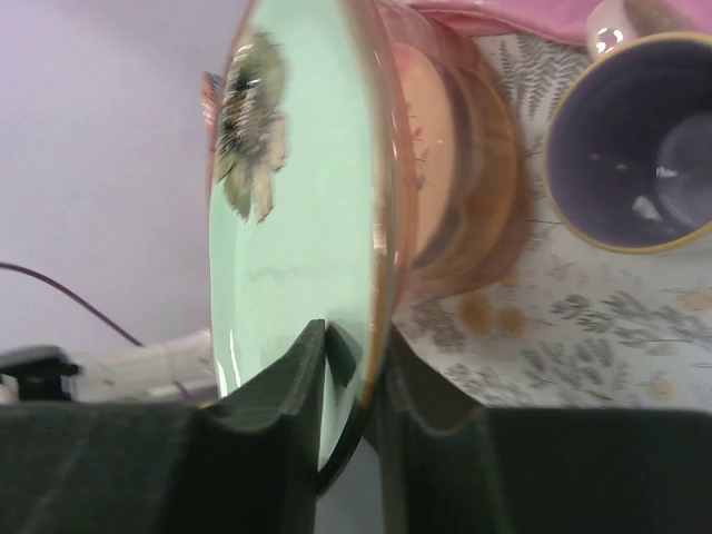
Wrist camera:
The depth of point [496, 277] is 38.4 cm.
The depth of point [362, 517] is 60.6 cm.
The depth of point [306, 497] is 9.0 cm.
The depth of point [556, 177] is 21.0 cm.
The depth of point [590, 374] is 31.8 cm.
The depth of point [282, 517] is 6.9 cm.
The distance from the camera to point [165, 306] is 91.4 cm.
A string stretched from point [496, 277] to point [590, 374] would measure 10.8 cm.
